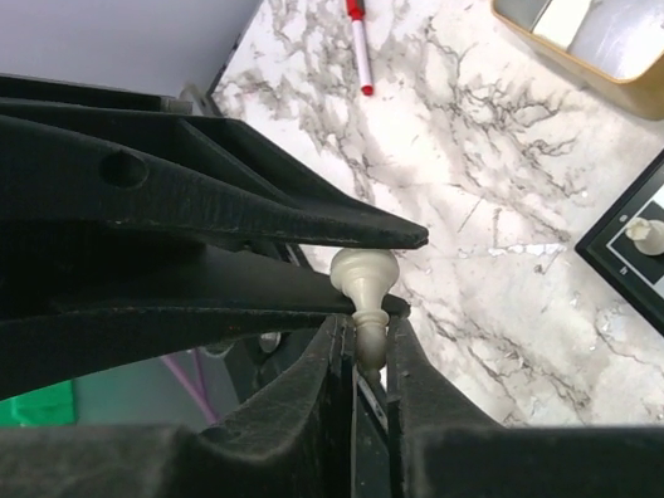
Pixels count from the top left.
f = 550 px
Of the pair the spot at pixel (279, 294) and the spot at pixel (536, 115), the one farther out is the spot at pixel (536, 115).
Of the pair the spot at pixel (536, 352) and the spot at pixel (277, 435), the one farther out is the spot at pixel (536, 352).
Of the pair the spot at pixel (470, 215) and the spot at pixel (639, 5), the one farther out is the spot at pixel (470, 215).
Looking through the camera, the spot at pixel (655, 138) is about 0.28 metres away.
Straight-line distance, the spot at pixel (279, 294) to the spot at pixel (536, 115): 0.26 metres.
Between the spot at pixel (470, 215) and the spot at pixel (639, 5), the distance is 0.16 metres.
